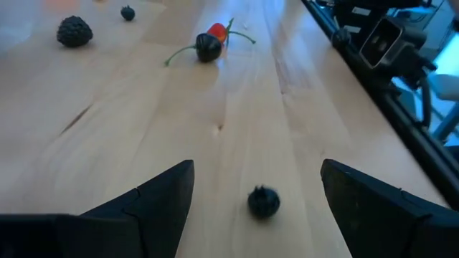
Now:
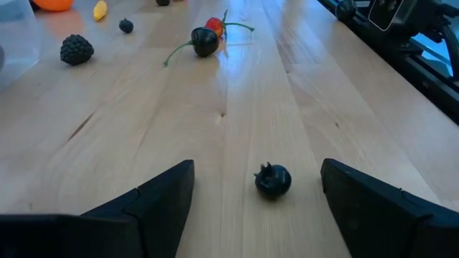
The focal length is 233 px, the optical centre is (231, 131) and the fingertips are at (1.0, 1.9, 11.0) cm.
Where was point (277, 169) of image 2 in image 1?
[269, 193]
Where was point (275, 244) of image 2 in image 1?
out of view
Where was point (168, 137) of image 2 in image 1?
[166, 142]
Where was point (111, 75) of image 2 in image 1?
[110, 65]
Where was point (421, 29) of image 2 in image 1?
[403, 73]
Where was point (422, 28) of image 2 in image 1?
[404, 73]
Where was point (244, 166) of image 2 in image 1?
[238, 183]
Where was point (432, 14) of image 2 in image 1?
[414, 64]
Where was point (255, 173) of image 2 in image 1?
[247, 192]
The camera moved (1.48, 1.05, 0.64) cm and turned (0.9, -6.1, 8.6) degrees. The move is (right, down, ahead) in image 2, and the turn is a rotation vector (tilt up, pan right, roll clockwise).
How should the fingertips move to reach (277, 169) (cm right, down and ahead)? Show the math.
Match in image 1: (269, 193)
Lens distortion: small
With the camera's turn undone = (269, 193) rotated by (-0.9, 6.1, -8.6) degrees = (305, 190)
Shift in x = 305 - 277 = 28 px
Pixels from centre = 305 - 231 = 74 px
Depth = (focal length * move right - pixels from centre * move ahead) / shift = (233 * 1.48 - 74 * 0.64) / 28 = (344.84 - 47.36) / 28 = 297.48 / 28 = 10.6 cm
Right of the camera = (x - centre x) * depth / focal length = (277 - 231) * 10.6 / 233 = 2.1 cm
Down from the camera = (y - centre y) * depth / focal length = (169 - 131) * 10.6 / 233 = 1.7 cm
Offset = (right, down, depth) - fingertips = (2.1, 1.7, 10.6) - (1.0, 1.9, 11.0) = (1.1, -0.2, -0.4) cm
Between the fingers? yes
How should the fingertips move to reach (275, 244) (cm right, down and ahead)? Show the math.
Match in image 1: out of view, so can't triangulate
Estimated depth ~ 9.1 cm
Right of the camera = (x - centre x) * depth / focal length = (275 - 231) * 9.1 / 233 = 1.7 cm
Down from the camera = (y - centre y) * depth / focal length = (244 - 131) * 9.1 / 233 = 4.4 cm
Offset = (right, down, depth) - fingertips = (1.7, 4.4, 9.1) - (1.0, 1.9, 11.0) = (0.7, 2.5, -1.9) cm
Between the fingers? maybe
